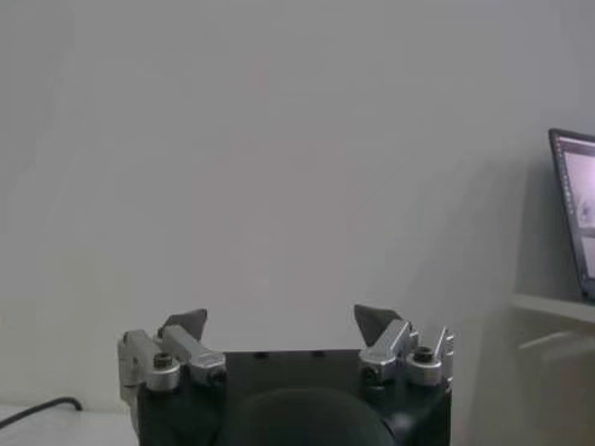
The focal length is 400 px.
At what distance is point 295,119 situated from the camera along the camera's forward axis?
60.6 cm

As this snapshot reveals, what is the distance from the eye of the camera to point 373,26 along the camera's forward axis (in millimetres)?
632

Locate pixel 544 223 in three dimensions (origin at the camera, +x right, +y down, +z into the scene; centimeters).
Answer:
(40.6, 0.1, 68.4)

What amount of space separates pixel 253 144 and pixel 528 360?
552 mm

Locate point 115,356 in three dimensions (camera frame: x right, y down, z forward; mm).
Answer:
(-258, 189, 549)

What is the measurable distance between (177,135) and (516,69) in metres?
0.561

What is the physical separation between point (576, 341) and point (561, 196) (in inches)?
8.39

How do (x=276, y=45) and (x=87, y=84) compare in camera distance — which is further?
(x=276, y=45)

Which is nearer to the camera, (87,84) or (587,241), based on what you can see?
(87,84)

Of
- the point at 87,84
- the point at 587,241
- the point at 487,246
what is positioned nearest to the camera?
the point at 87,84

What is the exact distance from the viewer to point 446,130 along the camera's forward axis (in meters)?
0.656

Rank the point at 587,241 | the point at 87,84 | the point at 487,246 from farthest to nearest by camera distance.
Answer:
the point at 487,246
the point at 587,241
the point at 87,84

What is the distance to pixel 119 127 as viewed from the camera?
55.3 centimetres

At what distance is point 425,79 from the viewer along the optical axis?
651mm

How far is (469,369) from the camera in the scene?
2.120 feet

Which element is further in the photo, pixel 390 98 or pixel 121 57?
pixel 390 98

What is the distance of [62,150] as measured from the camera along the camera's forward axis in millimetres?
537

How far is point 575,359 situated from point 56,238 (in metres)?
0.763

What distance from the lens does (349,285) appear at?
0.616m

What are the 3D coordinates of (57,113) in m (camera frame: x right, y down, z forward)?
(-0.332, -0.152, 0.534)

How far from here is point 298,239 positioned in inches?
23.75

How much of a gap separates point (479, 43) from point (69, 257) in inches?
28.09

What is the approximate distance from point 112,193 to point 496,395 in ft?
2.185
